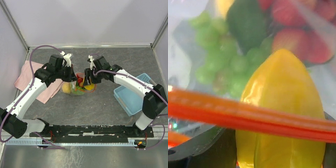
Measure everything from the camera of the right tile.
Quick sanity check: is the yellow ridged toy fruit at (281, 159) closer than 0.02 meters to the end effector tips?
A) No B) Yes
A) No
